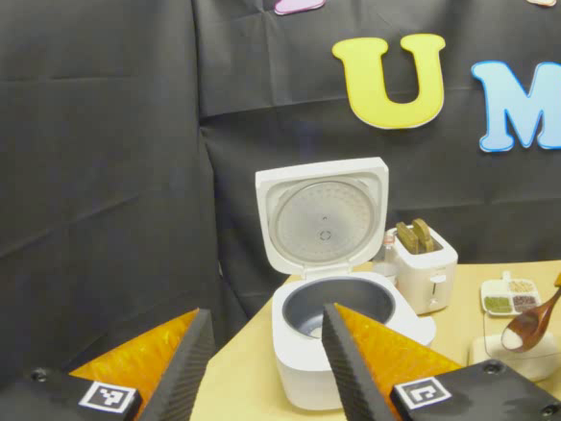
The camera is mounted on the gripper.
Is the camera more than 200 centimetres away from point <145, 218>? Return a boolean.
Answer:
False
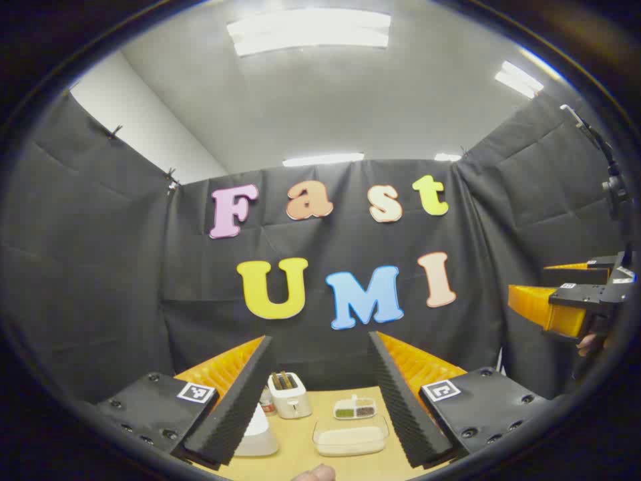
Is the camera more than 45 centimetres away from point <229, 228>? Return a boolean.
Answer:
True
